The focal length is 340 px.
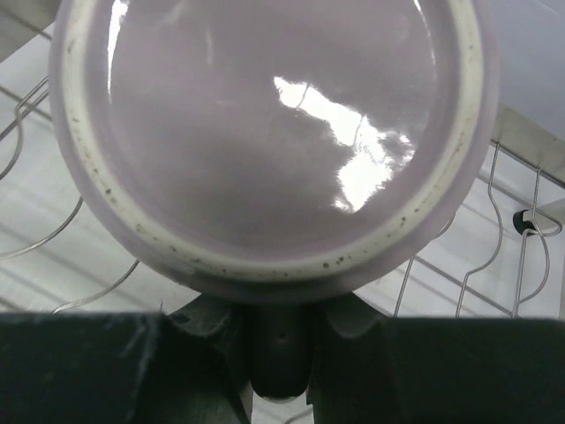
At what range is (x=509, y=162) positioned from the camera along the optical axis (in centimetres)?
32.2

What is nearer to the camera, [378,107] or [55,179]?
[378,107]

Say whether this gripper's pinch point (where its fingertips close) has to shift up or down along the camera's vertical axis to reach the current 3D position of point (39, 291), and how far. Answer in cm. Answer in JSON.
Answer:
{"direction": "down", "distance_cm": 2.5}

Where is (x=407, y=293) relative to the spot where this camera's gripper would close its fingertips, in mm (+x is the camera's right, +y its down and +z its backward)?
(91, 40, -100)

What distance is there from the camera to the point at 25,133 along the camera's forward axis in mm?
217

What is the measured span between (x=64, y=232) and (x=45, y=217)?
0.01 metres

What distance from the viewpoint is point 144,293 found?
0.20 m

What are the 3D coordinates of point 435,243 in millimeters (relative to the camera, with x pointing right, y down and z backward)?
(120, 23, -270)

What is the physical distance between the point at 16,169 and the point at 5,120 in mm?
35

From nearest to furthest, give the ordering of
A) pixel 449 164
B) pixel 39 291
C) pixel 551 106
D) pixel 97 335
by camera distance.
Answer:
pixel 97 335 < pixel 449 164 < pixel 39 291 < pixel 551 106

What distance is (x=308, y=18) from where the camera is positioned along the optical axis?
0.256ft

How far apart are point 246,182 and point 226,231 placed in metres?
0.01

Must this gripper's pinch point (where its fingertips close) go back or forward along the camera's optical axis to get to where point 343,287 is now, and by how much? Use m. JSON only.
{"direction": "back", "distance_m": 0.071}

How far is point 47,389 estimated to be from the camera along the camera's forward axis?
30 mm

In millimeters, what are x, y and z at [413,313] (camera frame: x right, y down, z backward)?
(93, 71, -245)

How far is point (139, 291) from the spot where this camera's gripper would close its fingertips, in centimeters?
10.5

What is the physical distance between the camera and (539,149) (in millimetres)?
297

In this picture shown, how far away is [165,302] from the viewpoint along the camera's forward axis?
0.21 metres

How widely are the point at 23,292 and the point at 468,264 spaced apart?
30.3cm

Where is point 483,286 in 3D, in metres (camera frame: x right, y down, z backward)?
(0.157, 0.057, -0.268)

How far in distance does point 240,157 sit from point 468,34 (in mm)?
57

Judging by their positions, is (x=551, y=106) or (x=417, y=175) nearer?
(x=417, y=175)

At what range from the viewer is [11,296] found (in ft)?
0.61

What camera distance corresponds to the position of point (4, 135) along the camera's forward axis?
0.21 m

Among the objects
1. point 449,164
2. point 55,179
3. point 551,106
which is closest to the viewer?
point 449,164

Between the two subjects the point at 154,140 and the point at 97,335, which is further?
the point at 154,140

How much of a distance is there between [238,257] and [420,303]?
213 millimetres
